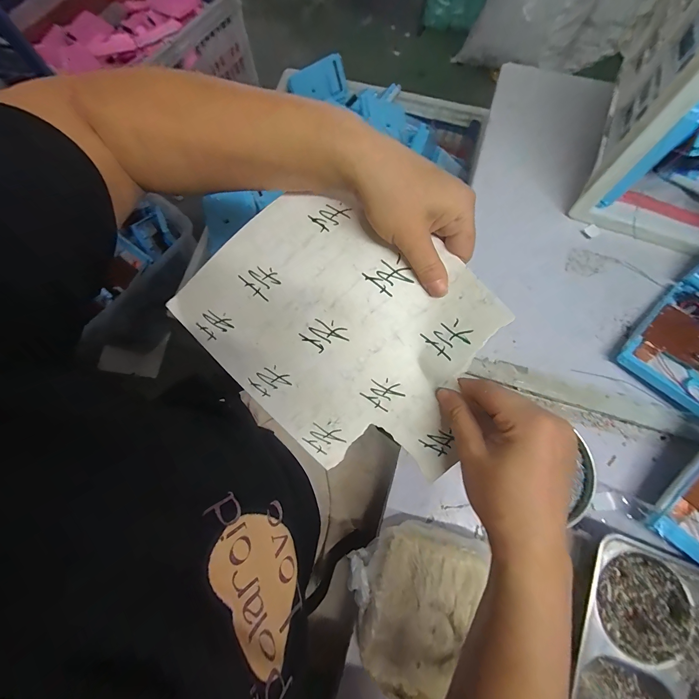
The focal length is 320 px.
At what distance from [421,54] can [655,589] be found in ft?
6.813

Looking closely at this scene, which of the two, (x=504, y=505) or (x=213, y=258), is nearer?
(x=504, y=505)

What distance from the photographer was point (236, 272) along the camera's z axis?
280 mm

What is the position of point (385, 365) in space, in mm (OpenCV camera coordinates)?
(32, 14, 278)

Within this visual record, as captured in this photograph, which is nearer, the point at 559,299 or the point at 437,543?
the point at 437,543

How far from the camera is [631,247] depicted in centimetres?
47.9

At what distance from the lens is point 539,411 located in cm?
20.0

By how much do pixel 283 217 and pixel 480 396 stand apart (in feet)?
0.730

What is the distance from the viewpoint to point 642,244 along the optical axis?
0.477m

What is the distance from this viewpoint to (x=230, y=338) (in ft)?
0.935

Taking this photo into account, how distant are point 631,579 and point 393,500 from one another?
0.260 meters

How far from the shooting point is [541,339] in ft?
1.460

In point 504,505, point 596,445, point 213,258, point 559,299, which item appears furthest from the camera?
point 559,299

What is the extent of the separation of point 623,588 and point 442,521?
19.0cm

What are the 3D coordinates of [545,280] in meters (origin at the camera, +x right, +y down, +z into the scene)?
(0.292, -0.103, 0.470)

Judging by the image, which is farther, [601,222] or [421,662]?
[601,222]

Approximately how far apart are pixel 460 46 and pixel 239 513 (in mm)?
2097

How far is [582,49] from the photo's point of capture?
4.546 feet

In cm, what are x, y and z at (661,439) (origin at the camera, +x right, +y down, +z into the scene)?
(40.6, 11.7, 41.1)

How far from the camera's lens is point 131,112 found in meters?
0.216

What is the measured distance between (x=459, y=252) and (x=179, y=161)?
0.741 feet

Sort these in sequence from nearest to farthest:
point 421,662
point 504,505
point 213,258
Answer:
point 504,505 → point 213,258 → point 421,662

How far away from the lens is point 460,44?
1.494 meters
